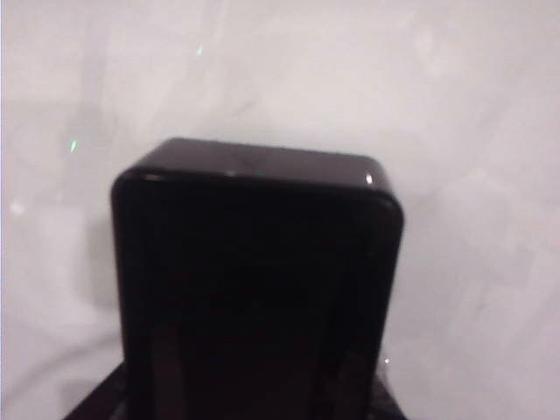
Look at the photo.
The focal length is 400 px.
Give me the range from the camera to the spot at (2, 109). about 11.2 centimetres
